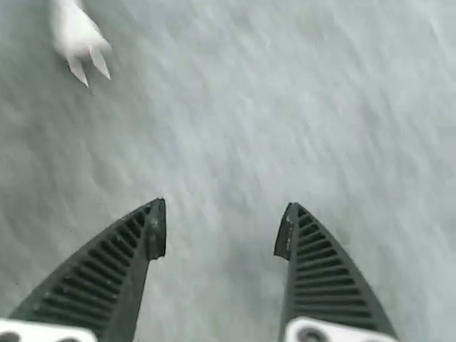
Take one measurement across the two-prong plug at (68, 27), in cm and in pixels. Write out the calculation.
Real size ~ 2.4 cm
Opposite edges: (53, 37), (88, 16)
Apparent size = sqrt((88 - 53)**2 + (37 - 16)**2) = 41 px
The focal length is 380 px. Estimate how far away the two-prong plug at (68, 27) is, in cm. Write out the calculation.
Depth = focal length * real size / apparent size = 380 * 2.4 / 41 = 22.2 cm
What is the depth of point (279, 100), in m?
0.232
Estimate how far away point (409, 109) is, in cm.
24.6
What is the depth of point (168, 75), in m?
0.225
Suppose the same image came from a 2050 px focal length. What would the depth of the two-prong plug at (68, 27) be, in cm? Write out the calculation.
Depth = focal length * real size / apparent size = 2050 * 2.4 / 41 = 120.0 cm
